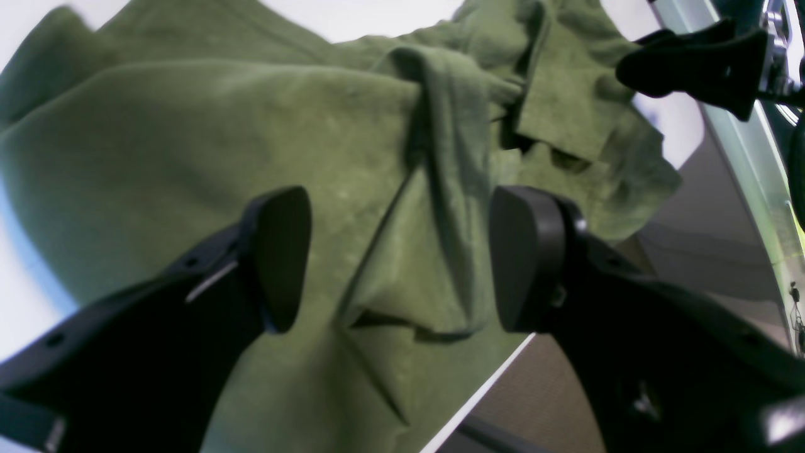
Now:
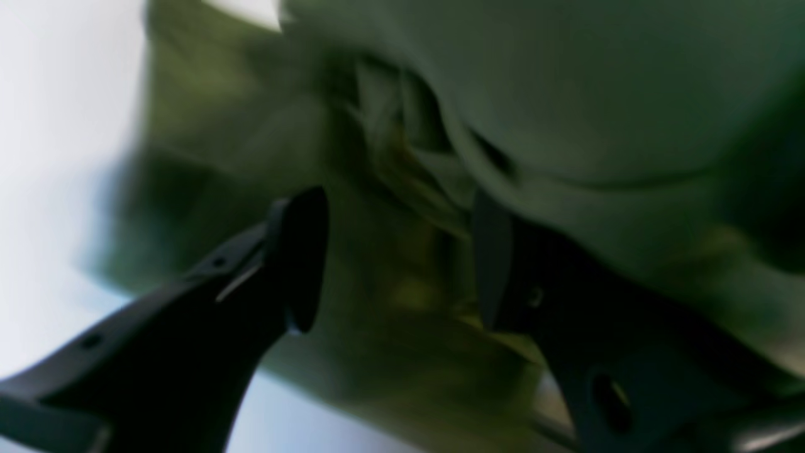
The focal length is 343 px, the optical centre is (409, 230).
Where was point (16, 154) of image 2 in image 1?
out of view
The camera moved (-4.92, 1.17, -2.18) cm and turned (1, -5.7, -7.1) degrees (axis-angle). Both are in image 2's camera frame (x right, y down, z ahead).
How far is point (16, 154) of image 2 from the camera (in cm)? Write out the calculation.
In image 1: out of view, so can't triangulate
Depth by eye ≈ 12.5 cm
